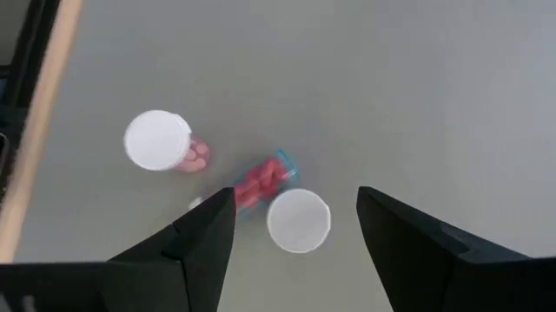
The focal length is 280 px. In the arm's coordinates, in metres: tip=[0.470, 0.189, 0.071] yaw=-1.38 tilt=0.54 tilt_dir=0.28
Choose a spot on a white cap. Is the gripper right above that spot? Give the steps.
White cap: at (157, 138)
Going straight down, the gripper lands at: (303, 203)
Gap right in the image ≈ -0.062 m
Gap up in the image ≈ 0.027 m
Image right, in the arm's axes = (cos(yaw), sin(yaw)) = (cos(-1.38), sin(-1.38)) = (0.190, -0.982)
Image up, in the arm's axes = (-sin(yaw), cos(yaw)) = (0.982, 0.190)
Move = gap right × image right + gap up × image up = -0.062 × (0.190, -0.982) + 0.027 × (0.982, 0.190) = (0.015, 0.066) m
New position = tip + move = (0.470, 0.189) + (0.015, 0.066) = (0.485, 0.255) m
Length of the move = √(0.015² + 0.066²) = 0.068 m
Lined up (within 0.02 m)? 0.068 ≥ 0.02, so no
